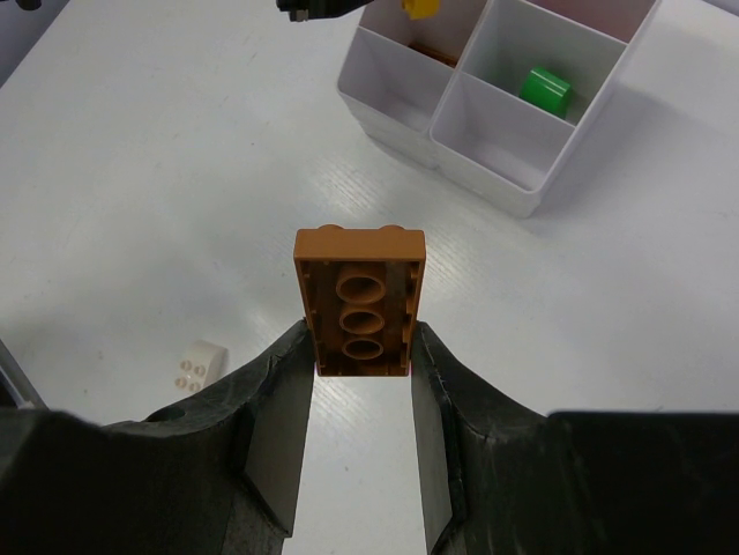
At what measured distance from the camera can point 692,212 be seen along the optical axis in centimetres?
35.5

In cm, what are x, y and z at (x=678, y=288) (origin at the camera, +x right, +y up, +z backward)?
(23.2, -1.0, -34.7)

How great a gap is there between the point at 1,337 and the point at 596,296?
2.071 feet

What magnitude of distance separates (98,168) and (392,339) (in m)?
0.53

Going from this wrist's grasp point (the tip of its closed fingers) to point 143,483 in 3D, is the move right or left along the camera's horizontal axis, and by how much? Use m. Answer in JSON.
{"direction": "left", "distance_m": 0.020}

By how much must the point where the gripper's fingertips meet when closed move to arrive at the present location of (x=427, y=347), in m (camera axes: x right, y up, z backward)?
(0.018, 0.000, 0.032)

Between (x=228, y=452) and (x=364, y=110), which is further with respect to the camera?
(x=364, y=110)

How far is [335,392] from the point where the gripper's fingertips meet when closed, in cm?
27.0

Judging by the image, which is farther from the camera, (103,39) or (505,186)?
(103,39)

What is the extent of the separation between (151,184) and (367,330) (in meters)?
0.46

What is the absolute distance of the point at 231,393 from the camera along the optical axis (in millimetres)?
87

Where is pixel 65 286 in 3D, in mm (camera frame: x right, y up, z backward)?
(-353, -12, -506)

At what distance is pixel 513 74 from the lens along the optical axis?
379mm

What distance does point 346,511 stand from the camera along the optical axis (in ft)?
1.25

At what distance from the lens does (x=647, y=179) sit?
0.37 m

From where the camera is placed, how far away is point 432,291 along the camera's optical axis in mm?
397

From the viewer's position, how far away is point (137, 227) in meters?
0.49

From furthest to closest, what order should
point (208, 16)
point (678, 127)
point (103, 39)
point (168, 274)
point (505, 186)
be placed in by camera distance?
1. point (103, 39)
2. point (208, 16)
3. point (168, 274)
4. point (678, 127)
5. point (505, 186)

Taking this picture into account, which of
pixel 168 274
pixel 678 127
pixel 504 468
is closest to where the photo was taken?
pixel 504 468

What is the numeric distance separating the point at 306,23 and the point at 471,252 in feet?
1.01

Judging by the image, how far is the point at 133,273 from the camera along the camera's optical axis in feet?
1.59

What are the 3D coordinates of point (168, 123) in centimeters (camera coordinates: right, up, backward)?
(-23.8, 17.1, -50.9)

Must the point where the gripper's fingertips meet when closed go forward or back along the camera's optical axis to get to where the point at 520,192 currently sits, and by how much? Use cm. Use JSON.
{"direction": "forward", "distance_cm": 17.8}

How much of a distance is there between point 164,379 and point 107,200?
220 millimetres

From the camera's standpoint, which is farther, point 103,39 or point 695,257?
point 103,39

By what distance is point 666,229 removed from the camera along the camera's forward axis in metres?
0.36

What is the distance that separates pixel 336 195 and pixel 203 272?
0.517 feet
